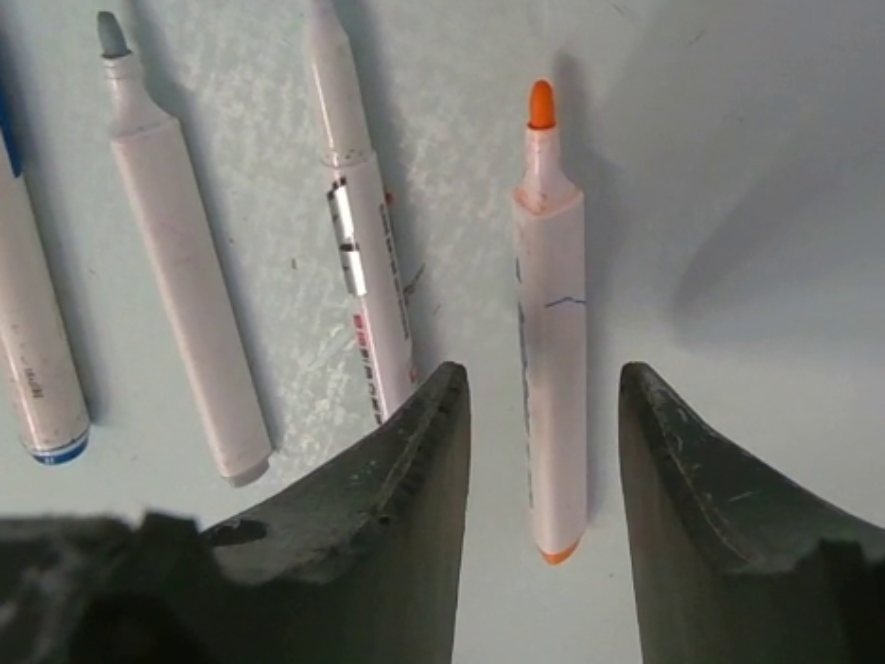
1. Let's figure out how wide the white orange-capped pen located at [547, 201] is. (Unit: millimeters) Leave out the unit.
12
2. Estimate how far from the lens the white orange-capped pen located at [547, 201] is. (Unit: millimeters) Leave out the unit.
136
